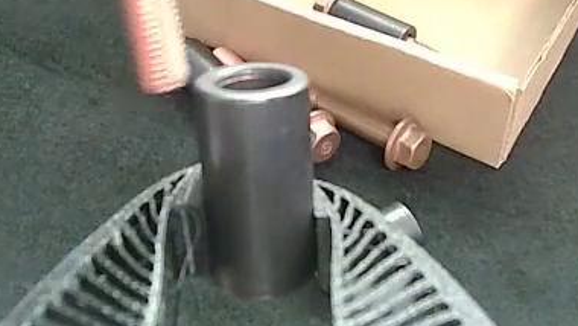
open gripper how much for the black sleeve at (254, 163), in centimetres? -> 1.9cm.
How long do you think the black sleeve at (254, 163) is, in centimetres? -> 3.9cm.
